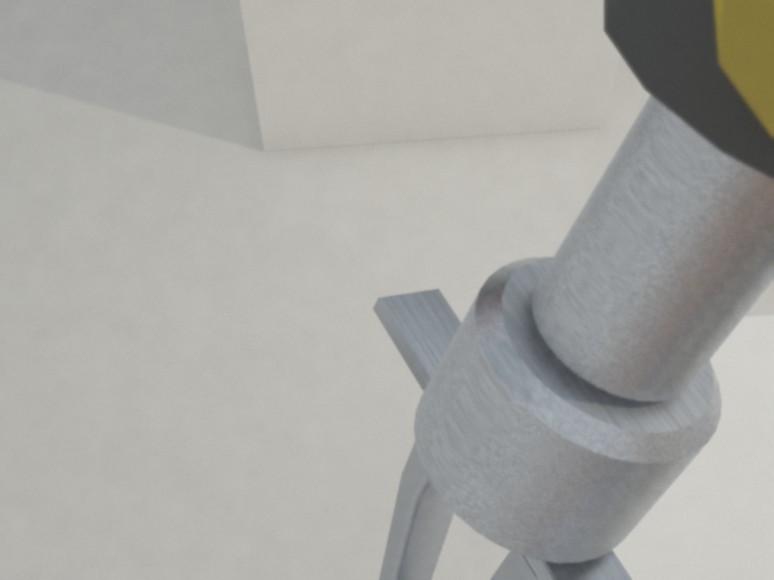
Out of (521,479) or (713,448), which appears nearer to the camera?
(521,479)

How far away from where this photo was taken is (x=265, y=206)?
5.968 feet

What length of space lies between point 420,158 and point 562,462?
1644 millimetres

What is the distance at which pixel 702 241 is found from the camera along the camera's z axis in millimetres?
216

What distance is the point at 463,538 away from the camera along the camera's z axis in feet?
5.00

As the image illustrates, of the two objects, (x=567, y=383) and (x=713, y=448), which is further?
(x=713, y=448)

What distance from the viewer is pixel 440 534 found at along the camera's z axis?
1.125ft

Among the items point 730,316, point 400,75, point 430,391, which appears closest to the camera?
point 730,316

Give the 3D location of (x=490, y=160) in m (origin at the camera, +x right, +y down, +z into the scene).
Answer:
(0.174, -0.218, 1.865)

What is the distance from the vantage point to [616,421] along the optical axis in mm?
244

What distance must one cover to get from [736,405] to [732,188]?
1.689 ft

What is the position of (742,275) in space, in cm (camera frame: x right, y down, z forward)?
(7.1, -0.3, 22.1)

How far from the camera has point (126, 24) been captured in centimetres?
203.4

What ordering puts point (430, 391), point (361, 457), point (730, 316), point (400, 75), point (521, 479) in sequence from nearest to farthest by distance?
point (730, 316), point (521, 479), point (430, 391), point (361, 457), point (400, 75)

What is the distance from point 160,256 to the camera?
5.805 ft

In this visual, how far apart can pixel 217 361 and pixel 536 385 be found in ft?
4.78

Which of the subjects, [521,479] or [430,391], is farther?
[430,391]

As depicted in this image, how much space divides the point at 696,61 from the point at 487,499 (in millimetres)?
122

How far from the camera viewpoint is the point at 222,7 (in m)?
2.06

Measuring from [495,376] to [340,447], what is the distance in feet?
4.49

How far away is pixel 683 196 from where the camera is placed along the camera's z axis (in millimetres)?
213

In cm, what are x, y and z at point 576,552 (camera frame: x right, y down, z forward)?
(4.6, 6.4, 27.0)

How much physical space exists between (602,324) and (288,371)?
1442 millimetres
